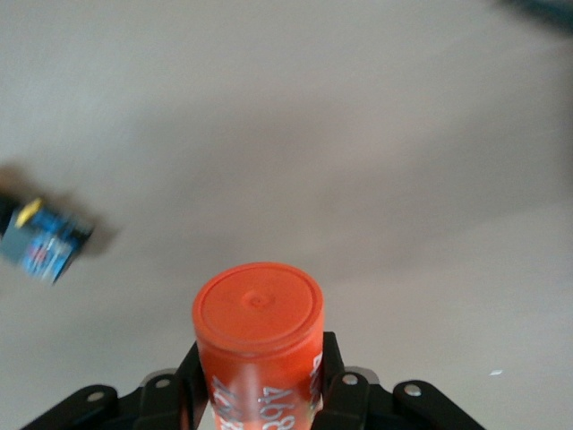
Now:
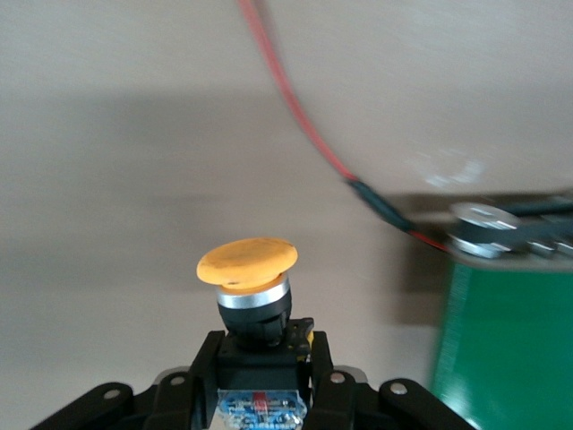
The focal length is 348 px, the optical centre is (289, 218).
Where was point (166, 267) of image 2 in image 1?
[305, 209]
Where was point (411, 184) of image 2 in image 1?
out of view
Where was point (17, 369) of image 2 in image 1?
hidden
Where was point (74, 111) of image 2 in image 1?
[151, 56]
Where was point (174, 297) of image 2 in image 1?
[322, 244]
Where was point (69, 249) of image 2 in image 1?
[195, 228]
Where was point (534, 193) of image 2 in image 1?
out of view
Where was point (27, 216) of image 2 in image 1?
[142, 206]
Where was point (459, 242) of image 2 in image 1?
out of view
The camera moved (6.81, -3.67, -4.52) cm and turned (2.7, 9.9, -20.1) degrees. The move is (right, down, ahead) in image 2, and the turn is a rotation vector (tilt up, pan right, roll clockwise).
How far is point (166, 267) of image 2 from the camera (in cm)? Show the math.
In image 1: (305, 209)
Lens distortion: small
Corrected for the turn = (305, 209) rotated by (-2.7, -9.9, 20.1) degrees = (245, 221)
Disparity in x = 245 − 166 = 79 px
Pixels from centre = 245 − 289 = -44 px
Depth = (focal length × move right − pixels from centre × move ahead) ÷ disparity = (348 × 6.81 − (-44) × (-4.52)) ÷ 79 = (2369.88 − 198.88) ÷ 79 = 2171 ÷ 79 = 27.5 cm
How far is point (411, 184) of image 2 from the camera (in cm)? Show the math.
In image 1: out of view, so can't triangulate
Depth by eye ≈ 23.9 cm
